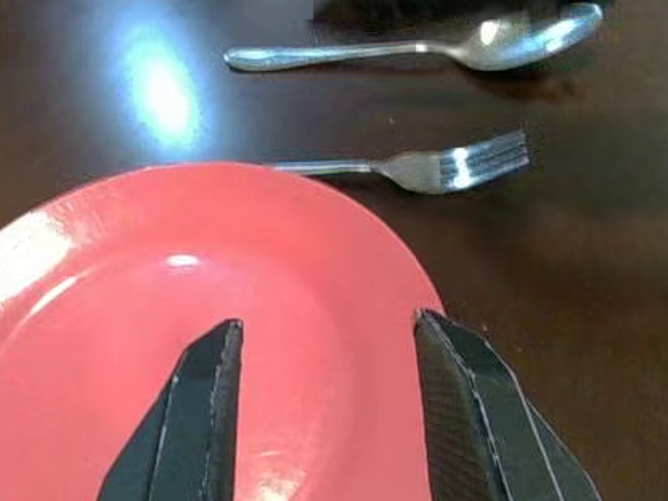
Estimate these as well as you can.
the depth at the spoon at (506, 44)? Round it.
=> 32 centimeters
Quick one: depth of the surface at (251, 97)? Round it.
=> 35 centimeters
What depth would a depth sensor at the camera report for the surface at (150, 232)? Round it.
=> 28 centimeters
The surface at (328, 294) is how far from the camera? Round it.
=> 25 centimeters
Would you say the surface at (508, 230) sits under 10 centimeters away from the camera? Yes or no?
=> no
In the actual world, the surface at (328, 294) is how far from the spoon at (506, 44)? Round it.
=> 16 centimeters
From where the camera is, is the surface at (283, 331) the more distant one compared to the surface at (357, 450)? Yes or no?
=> yes
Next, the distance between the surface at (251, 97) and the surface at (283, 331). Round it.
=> 16 centimeters
